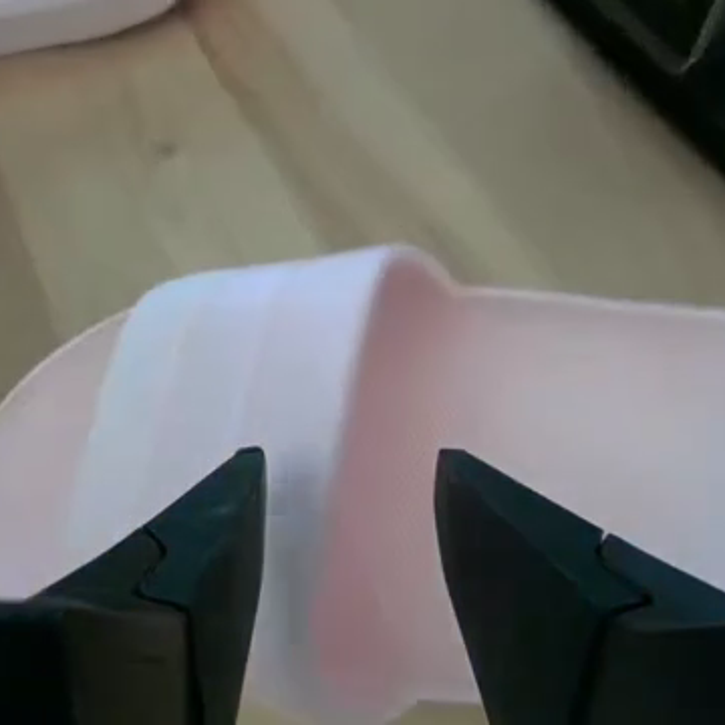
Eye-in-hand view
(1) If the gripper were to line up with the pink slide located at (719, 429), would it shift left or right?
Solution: right
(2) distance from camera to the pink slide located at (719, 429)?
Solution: 14.9 cm
